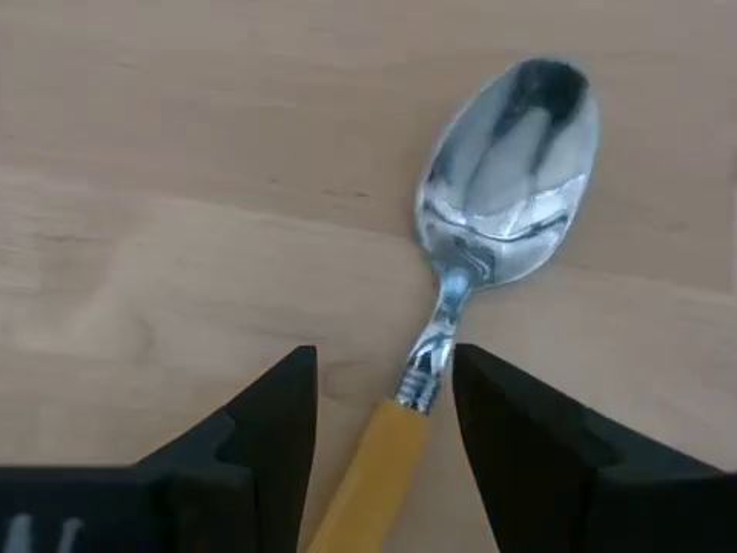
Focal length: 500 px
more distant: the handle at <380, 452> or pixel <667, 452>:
the handle at <380, 452>
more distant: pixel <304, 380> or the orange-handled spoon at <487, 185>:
the orange-handled spoon at <487, 185>
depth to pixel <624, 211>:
13 centimeters
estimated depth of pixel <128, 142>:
12 centimeters
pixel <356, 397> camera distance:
11 centimeters
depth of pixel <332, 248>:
12 centimeters
